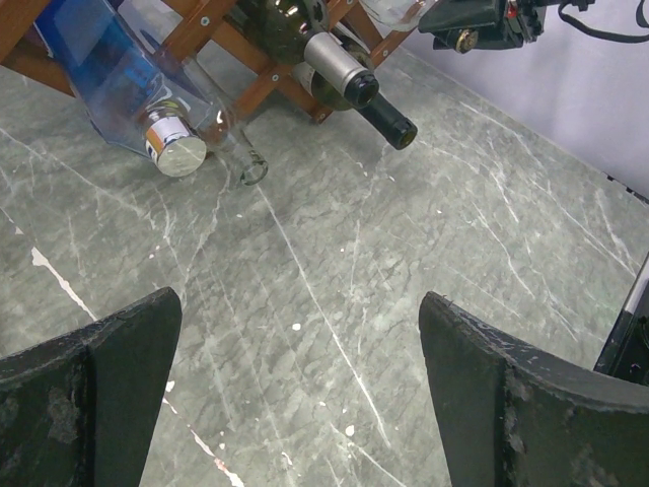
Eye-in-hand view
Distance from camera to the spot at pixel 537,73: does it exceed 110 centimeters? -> no
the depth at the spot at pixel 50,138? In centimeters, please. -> 44.9 centimeters
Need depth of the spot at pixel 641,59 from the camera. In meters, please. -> 0.562 meters
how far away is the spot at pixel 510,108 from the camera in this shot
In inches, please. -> 27.5 inches
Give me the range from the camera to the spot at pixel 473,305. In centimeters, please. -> 42.9 centimeters
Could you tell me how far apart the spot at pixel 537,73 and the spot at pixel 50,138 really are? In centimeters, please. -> 65.0 centimeters
